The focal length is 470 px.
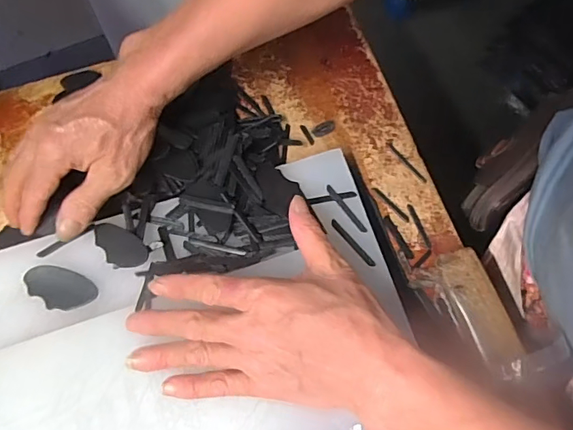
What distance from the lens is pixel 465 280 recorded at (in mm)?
375

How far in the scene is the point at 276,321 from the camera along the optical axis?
0.976 feet

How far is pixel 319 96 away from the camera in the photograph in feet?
1.489

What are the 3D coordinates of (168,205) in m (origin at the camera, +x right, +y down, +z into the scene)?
(-0.096, -0.008, 0.386)

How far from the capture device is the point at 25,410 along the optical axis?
0.327 meters

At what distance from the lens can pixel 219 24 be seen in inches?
13.16

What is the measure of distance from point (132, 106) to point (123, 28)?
1.169 m

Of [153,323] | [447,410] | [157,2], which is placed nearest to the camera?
[447,410]

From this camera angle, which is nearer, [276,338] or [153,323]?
[276,338]

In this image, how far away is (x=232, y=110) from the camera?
1.444ft

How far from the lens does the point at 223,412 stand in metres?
0.323

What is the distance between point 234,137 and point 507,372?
266 mm

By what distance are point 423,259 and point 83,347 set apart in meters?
0.275

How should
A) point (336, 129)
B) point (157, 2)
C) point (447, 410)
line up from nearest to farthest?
point (447, 410) < point (336, 129) < point (157, 2)

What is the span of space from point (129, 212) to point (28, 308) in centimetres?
10.3

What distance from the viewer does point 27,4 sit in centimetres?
139.5

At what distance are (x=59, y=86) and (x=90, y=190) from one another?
16.1 centimetres

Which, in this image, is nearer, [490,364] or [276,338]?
[276,338]

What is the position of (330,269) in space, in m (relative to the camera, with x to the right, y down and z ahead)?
(0.030, 0.037, 0.322)

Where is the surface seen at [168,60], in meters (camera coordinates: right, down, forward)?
(-0.085, -0.112, 0.343)

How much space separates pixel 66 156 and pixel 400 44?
4.031 feet

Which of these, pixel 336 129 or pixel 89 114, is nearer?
pixel 89 114

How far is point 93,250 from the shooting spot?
14.74 inches
